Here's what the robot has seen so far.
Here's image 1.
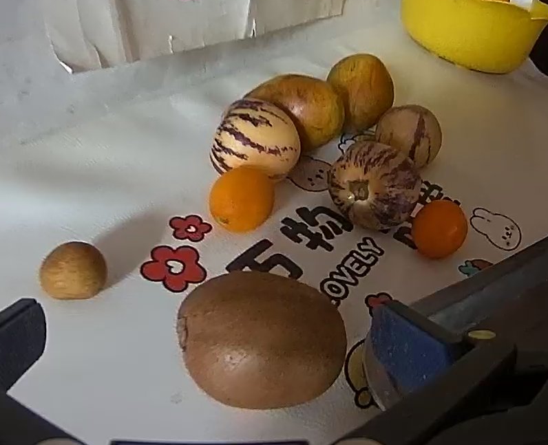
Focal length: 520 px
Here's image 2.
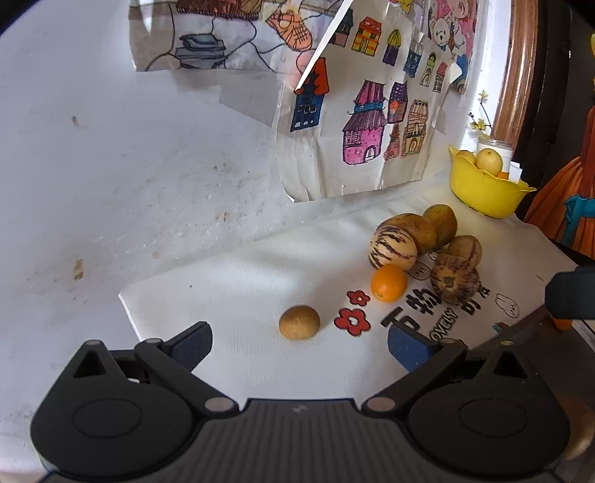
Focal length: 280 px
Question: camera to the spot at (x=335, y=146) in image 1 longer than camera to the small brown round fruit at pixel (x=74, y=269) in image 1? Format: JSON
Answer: {"estimate": true}

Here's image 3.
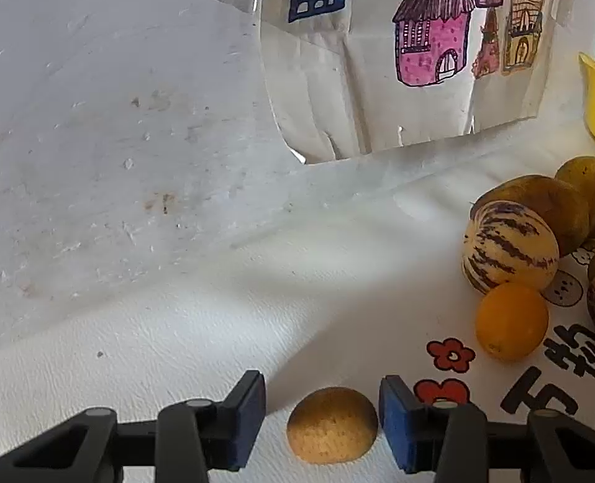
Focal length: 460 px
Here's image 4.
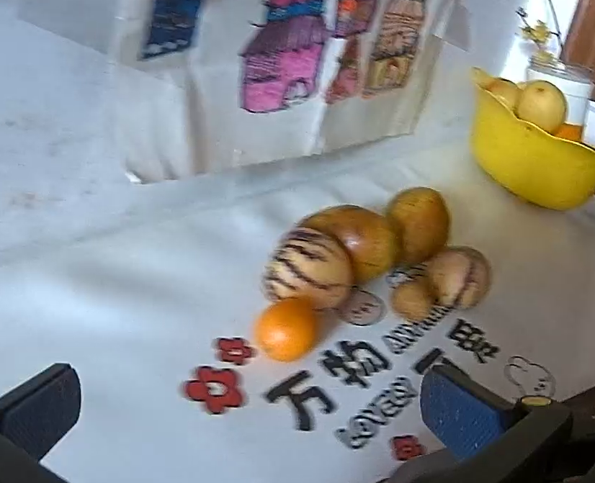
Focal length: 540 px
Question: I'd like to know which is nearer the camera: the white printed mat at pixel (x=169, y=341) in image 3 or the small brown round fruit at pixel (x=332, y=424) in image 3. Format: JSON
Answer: {"estimate": "small brown round fruit"}

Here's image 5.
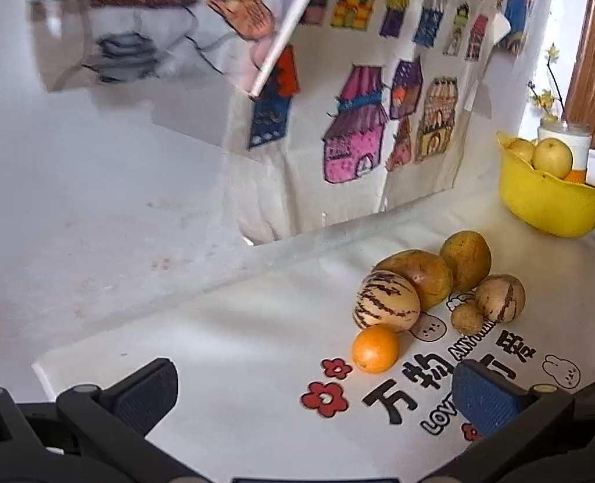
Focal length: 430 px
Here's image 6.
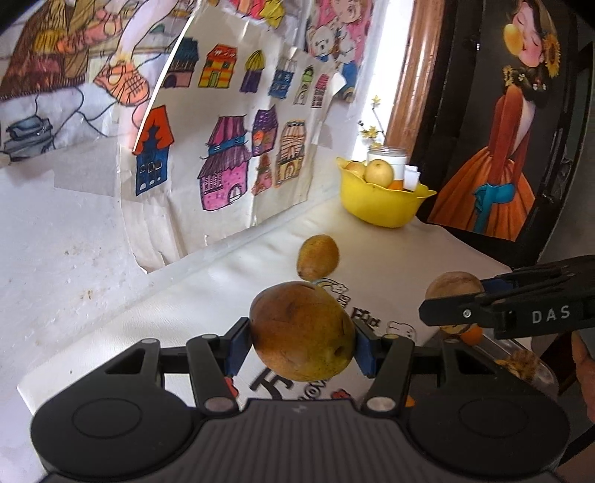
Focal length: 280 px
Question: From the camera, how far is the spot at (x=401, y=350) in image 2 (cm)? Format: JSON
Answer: {"estimate_cm": 11.8}

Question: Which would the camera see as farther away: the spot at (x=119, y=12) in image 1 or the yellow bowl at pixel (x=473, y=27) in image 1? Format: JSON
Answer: {"estimate": "yellow bowl at pixel (x=473, y=27) in image 1"}

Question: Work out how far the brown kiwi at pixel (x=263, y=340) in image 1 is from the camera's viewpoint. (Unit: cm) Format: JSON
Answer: {"estimate_cm": 17.5}

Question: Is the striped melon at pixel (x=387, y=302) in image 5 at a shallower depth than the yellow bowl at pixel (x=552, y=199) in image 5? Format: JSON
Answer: {"estimate": true}

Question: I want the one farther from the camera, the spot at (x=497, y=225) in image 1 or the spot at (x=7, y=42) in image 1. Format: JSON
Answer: {"estimate": "spot at (x=497, y=225) in image 1"}

